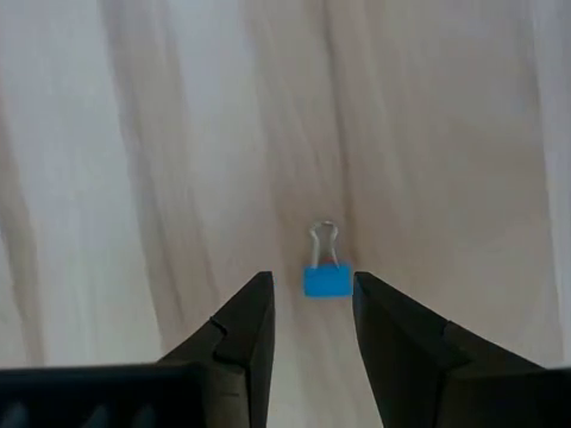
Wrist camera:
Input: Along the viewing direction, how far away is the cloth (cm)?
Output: not in view
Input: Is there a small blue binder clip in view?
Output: yes
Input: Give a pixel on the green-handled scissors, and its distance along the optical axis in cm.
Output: green-handled scissors not visible
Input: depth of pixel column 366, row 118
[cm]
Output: 12.6
